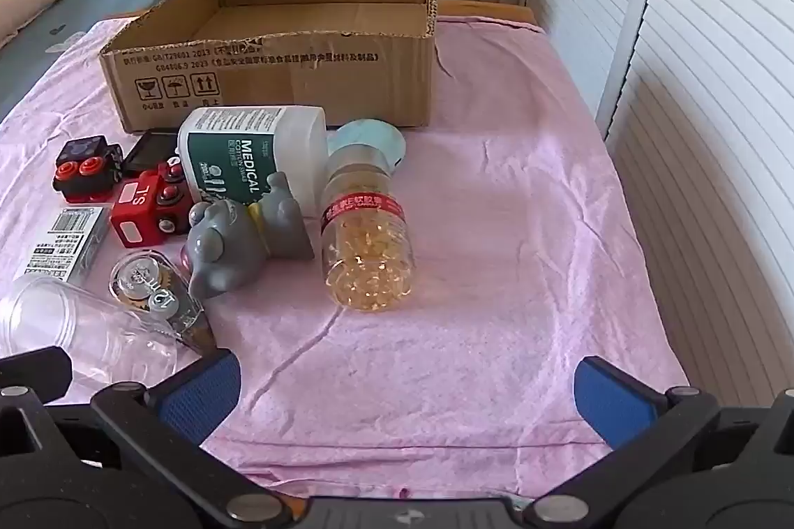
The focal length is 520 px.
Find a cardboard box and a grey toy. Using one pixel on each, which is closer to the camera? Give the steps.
Cardboard box: at (342, 65), depth ≈ 33.6 cm
Grey toy: at (230, 247), depth ≈ 25.6 cm
Compare the depths: 25.6 < 33.6
Answer: grey toy
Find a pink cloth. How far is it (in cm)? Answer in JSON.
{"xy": [447, 392], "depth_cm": 24.0}
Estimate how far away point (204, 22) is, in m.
0.500
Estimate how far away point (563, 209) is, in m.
0.327
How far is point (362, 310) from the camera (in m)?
0.269
